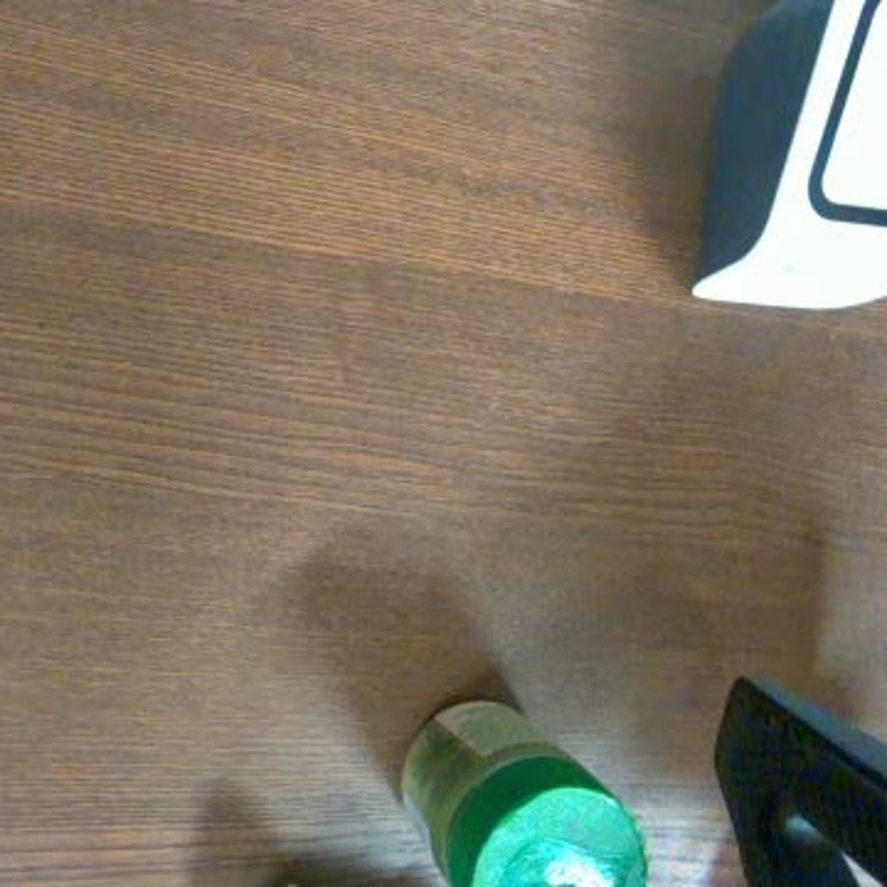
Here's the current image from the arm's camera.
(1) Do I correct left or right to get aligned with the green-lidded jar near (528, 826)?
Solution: right
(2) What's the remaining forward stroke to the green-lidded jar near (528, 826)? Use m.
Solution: 0.116 metres
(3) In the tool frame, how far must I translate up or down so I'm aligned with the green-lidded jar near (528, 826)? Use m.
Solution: down 0.164 metres
